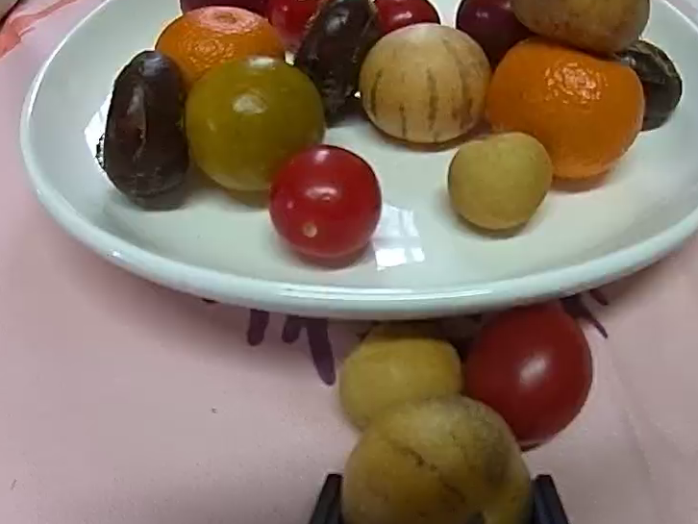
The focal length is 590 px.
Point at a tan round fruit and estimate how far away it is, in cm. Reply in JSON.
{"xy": [437, 498], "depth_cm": 9.7}
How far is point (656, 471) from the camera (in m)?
0.136
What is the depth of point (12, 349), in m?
0.139
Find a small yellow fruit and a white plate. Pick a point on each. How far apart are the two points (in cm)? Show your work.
Small yellow fruit: pixel (399, 373), depth ≈ 12.4 cm
White plate: pixel (678, 229), depth ≈ 13.1 cm
Offset in the image plane ≈ 7.3 cm
Depth offset = 13.1 − 12.4 = 0.7 cm
Straight-line distance = √(offset in the image plane² + depth offset²) = √(7.3² + 0.7²) = 7.3 cm
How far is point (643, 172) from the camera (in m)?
0.183
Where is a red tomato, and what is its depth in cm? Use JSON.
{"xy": [534, 368], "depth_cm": 12.3}
